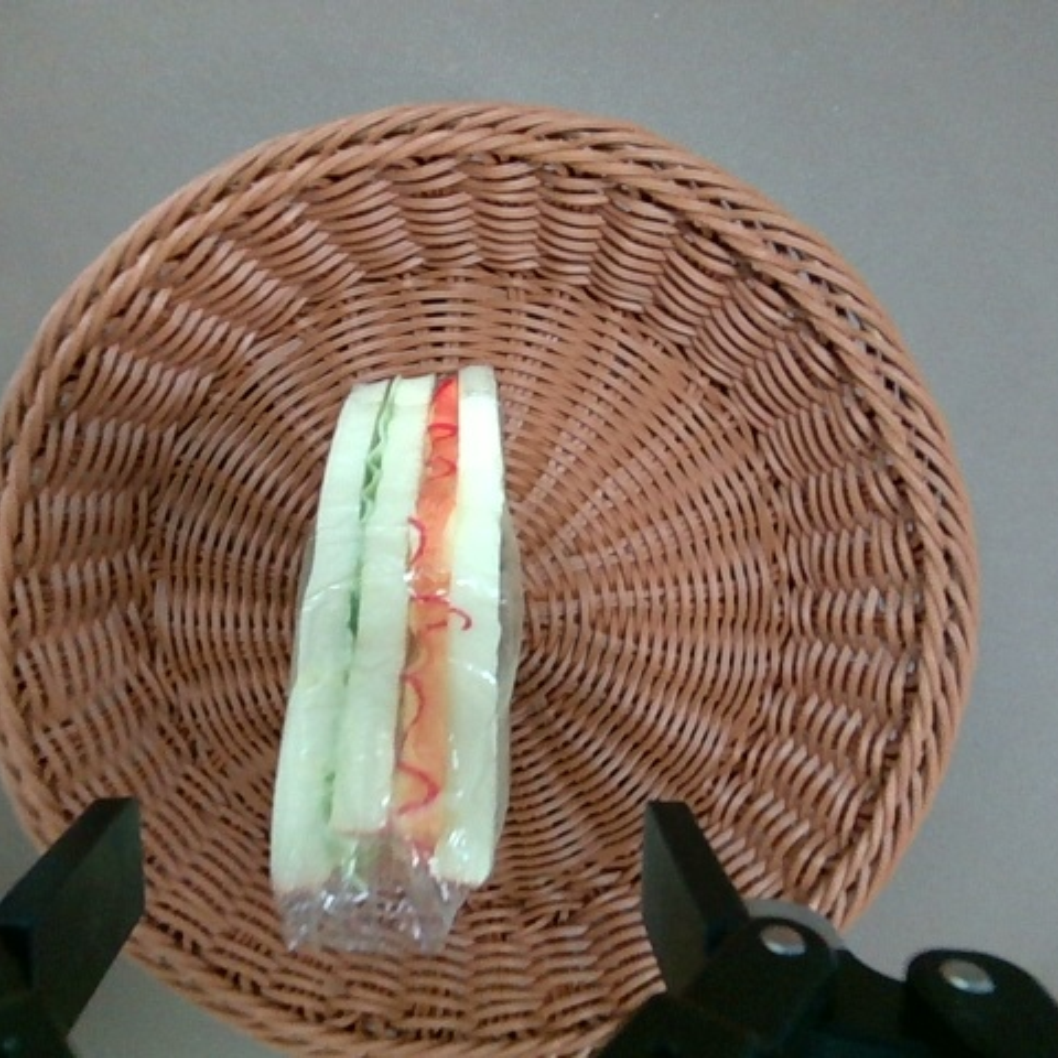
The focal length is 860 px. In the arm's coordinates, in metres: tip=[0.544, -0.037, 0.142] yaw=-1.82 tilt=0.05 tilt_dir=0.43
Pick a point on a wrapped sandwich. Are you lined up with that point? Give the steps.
Wrapped sandwich: pixel (397, 684)
Spot straight below the gripper: (408, 771)
Offset right in the image ≈ -0.004 m
Offset up in the image ≈ 0.016 m
Image right, in the arm's axes = (cos(yaw), sin(yaw)) = (cos(-1.82), sin(-1.82)) = (-0.247, -0.969)
Image up, in the arm's axes = (-sin(yaw), cos(yaw)) = (0.969, -0.247)
Move = offset right × image right + offset up × image up = -0.004 × (-0.247, -0.969) + 0.016 × (0.969, -0.247) = (0.016, 0.000) m
Goal = tip + move = (0.544, -0.037) + (0.016, 0.000) = (0.560, -0.037) m
Distance to move = √(0.016² + 0.000²) = 0.016 m
Lined up (within 0.02 m)? 0.016 < 0.02, so yes
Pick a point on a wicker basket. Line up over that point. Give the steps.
Wicker basket: pixel (741, 466)
Spot straight below the gripper: (408, 771)
Offset right in the image ≈ 0.100 m
Offset up in the image ≈ 0.061 m
Image right, in the arm's axes = (cos(yaw), sin(yaw)) = (cos(-1.82), sin(-1.82)) = (-0.247, -0.969)
Image up, in the arm's axes = (-sin(yaw), cos(yaw)) = (0.969, -0.247)
Move = offset right × image right + offset up × image up = 0.100 × (-0.247, -0.969) + 0.061 × (0.969, -0.247) = (0.034, -0.112) m
Goal = tip + move = (0.544, -0.037) + (0.034, -0.112) = (0.578, -0.149) m
Distance to move = √(0.034² + (-0.112)²) = 0.117 m
Lined up before the move (within 0.02 m)? 0.117 ≥ 0.02, so no
